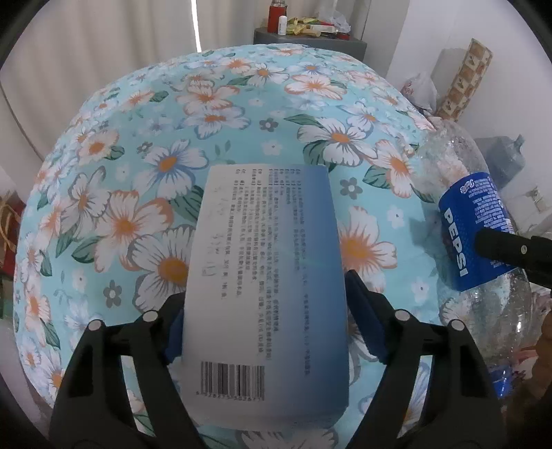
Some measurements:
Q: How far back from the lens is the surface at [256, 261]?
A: I'd estimate 9.4 cm.
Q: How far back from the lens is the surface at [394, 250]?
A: I'd estimate 13.7 cm.
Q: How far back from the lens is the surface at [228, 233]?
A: I'd estimate 10.1 cm.
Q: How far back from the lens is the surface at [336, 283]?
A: I'd estimate 9.0 cm.
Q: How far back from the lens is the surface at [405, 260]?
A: I'd estimate 13.4 cm.
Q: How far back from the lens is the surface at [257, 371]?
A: I'd estimate 6.7 cm.
